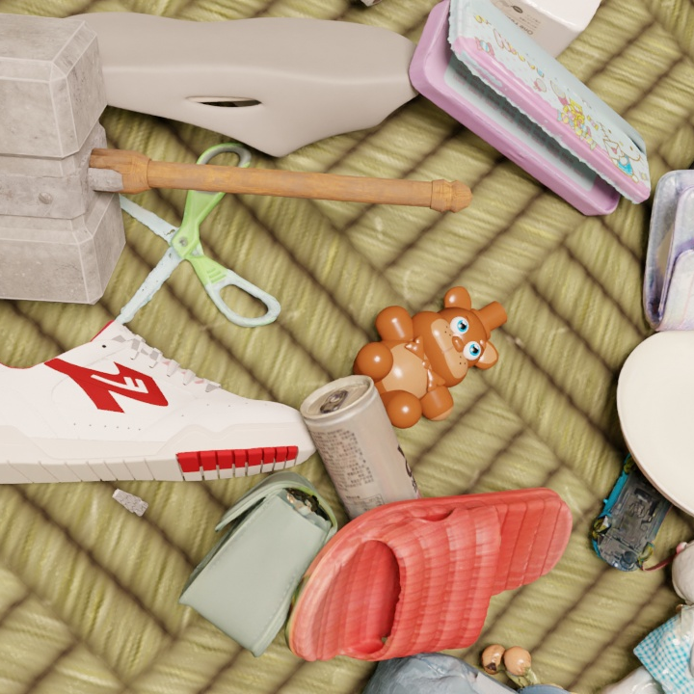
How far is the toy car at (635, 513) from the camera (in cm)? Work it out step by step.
Edges: (650, 483), (608, 565)
Physical size across the line of sight ≈ 7.2 cm
Size in the image = √((650 - 608)² + (565 - 483)²) = 92 px
Focal length ≈ 880 px
Depth = focal length × physical size / size in the image = 880 × 7.2 / 92 = 68.9 cm
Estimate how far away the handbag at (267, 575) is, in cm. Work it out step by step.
Edges: (304, 477), (218, 629)
Physical size across the line of sight ≈ 11.5 cm
Size in the image = √((304 - 218)² + (629 - 477)²) = 175 px
Depth = focal length × physical size / size in the image = 880 × 11.5 / 175 = 57.8 cm
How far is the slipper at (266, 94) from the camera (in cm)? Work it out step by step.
Edges: (105, 85), (416, 94)
Physical size across the line of sight ≈ 22.4 cm
Size in the image = √((416 - 105)² + (94 - 85)²) = 311 px
Depth = focal length × physical size / size in the image = 880 × 22.4 / 311 = 63.4 cm
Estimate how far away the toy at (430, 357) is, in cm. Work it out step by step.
Edges: (501, 305), (391, 422)
Physical size across the line of sight ≈ 12.0 cm
Size in the image = √((501 - 391)² + (422 - 305)²) = 161 px
Depth = focal length × physical size / size in the image = 880 × 12.0 / 161 = 65.6 cm
